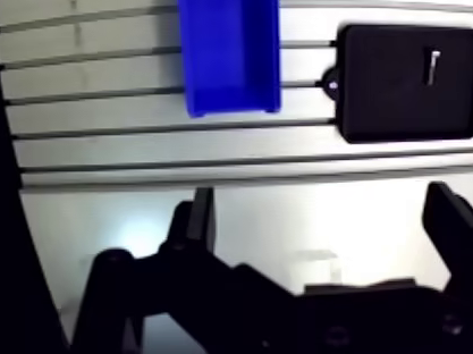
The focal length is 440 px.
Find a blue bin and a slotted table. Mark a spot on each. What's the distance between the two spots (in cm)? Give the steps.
Blue bin: at (229, 39), depth: about 50.5 cm
Slotted table: at (107, 143), depth: about 55.1 cm
Offset across the image: about 20.3 cm
Depth offset = 55.1 - 50.5 = 4.6 cm
Straight-line distance = sqrt(offset across the image^2 + depth offset^2) = sqrt(20.3^2 + 4.6^2) = 20.8 cm
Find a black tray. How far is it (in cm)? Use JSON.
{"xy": [368, 115], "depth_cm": 54.0}
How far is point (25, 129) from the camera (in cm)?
53.8
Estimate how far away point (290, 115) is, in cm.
54.4
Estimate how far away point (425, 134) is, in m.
0.55
